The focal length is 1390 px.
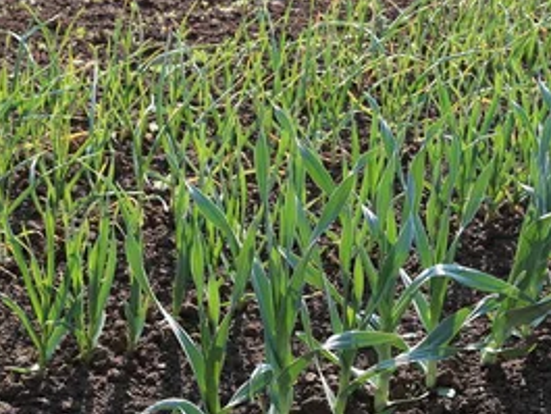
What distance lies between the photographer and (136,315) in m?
2.69

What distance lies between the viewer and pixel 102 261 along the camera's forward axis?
253 cm

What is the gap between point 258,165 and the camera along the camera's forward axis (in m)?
2.70

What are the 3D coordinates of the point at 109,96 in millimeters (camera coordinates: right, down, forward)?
(-384, -256, 3285)

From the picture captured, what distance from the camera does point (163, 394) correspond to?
2669 mm

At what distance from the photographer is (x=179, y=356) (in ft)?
9.14

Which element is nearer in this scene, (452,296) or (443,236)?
(443,236)

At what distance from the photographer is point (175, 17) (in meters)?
4.57

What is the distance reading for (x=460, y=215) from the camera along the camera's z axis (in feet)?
9.60

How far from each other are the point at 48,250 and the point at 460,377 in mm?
827

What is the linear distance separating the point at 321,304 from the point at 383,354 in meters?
0.49

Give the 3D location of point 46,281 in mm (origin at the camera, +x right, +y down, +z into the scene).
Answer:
(-412, 136, 2566)

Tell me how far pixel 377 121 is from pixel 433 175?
0.74ft

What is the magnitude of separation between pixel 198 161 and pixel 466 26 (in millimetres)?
1029

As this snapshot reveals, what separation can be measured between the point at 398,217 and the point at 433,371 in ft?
1.56

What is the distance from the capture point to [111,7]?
465 cm

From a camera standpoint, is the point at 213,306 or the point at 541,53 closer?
the point at 213,306

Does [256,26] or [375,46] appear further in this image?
[256,26]

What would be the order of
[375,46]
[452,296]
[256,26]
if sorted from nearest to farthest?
[452,296]
[375,46]
[256,26]

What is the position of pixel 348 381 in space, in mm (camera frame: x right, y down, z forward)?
(127, 306, 2436)

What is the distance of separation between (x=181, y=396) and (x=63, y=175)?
2.33 feet

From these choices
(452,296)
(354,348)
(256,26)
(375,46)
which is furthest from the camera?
(256,26)

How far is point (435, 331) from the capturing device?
7.86 ft
